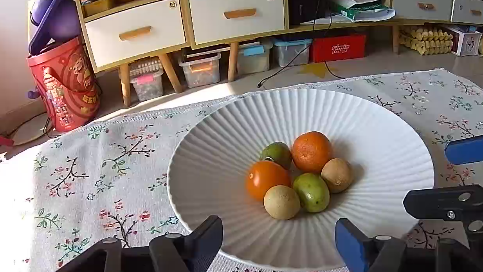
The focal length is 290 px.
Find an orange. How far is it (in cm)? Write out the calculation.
Location: (310, 148)
Opposite edges: (298, 168), (324, 135)
Span in pixels = sqrt((324 - 298)^2 + (168 - 135)^2) = 42 px
Physical span: about 3.5 cm
Distance = focal length * physical span / span in pixels = 290 * 3.5 / 42 = 24.2 cm
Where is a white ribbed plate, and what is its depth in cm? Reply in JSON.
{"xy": [388, 157], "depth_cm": 23.8}
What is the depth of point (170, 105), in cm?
105.7
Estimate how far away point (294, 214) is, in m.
0.207
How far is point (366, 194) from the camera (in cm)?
22.0
